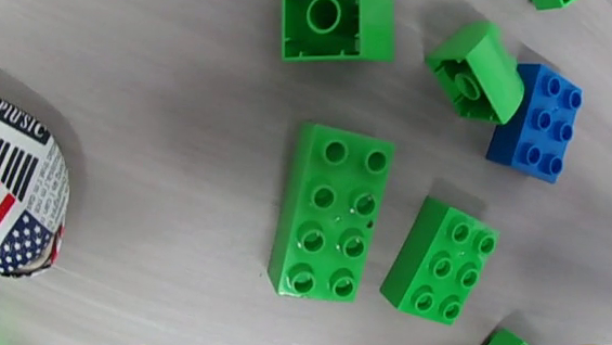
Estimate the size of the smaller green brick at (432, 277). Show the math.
Actual size: about 4.7 cm
Edges: (414, 315), (465, 214)
Apparent size = sqrt((465 - 414)^2 + (315 - 214)^2) = 113 px
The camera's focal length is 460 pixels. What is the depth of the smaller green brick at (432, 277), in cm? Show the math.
Distance = focal length * actual size / apparent size = 460 * 4.7 / 113 = 19.1 cm
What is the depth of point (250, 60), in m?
0.16
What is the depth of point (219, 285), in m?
0.17
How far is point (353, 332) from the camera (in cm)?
19.7
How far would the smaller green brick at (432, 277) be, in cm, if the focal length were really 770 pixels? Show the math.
Distance = focal length * actual size / apparent size = 770 * 4.7 / 113 = 32.0 cm
